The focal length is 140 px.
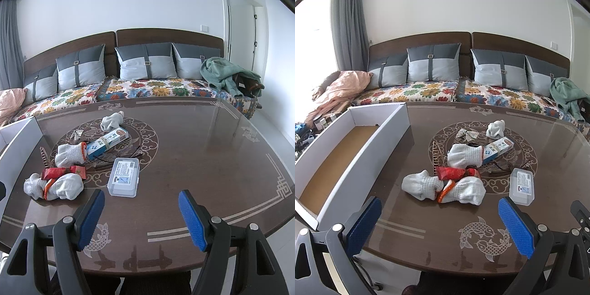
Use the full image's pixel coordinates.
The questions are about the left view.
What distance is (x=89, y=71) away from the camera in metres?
1.170

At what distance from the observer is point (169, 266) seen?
0.580 feet

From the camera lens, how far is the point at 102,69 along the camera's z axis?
123.1 centimetres

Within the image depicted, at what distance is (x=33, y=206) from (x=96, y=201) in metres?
0.323

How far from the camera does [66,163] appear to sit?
1.058ft

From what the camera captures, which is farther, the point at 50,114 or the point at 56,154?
the point at 50,114

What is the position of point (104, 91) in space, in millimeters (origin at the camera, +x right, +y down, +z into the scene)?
(-332, -450, 1008)

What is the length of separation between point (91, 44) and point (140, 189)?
63.04 inches

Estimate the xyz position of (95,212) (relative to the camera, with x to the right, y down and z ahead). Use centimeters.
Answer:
(-3.7, 4.6, 8.6)

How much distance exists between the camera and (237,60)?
1.893 metres

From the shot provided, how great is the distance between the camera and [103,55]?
119.2 centimetres

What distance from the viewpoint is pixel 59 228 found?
0.189 ft

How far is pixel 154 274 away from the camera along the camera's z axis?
0.169 m

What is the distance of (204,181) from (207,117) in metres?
0.330

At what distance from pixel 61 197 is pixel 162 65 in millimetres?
1358

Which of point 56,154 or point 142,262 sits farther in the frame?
point 56,154

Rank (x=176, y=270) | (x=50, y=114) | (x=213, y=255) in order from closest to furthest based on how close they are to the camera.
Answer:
(x=213, y=255) → (x=176, y=270) → (x=50, y=114)
